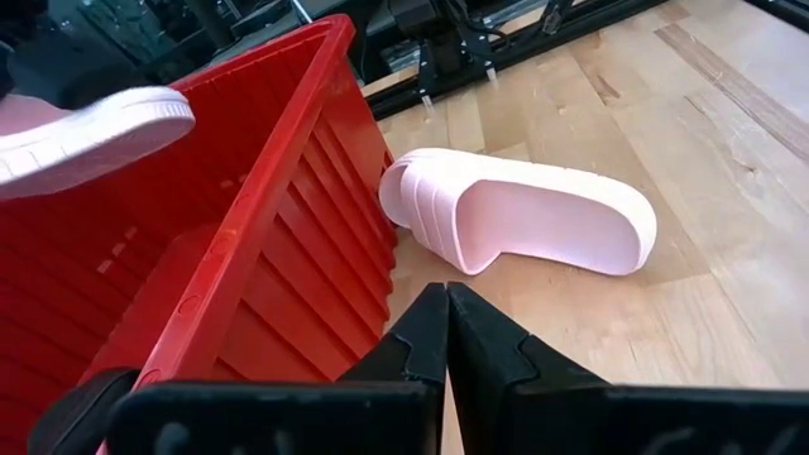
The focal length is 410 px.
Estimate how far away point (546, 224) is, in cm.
32.4
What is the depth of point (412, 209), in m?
0.374
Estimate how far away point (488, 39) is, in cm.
66.0
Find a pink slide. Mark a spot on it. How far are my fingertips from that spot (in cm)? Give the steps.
Where the fingertips would meet: pixel (445, 303), depth ≈ 11.0 cm
Pink slide: pixel (484, 206), depth ≈ 34.0 cm
Ahead = object depth - fingertip depth = 34.0 - 11.0 = 23.0 cm
Right of the fingertips ≈ 5.4 cm
Down from the fingertips ≈ -4.0 cm
Straight-line distance = √(ahead² + right² + down²) = √(23.0² + 5.4² + (-4.0)²) = 24.0 cm
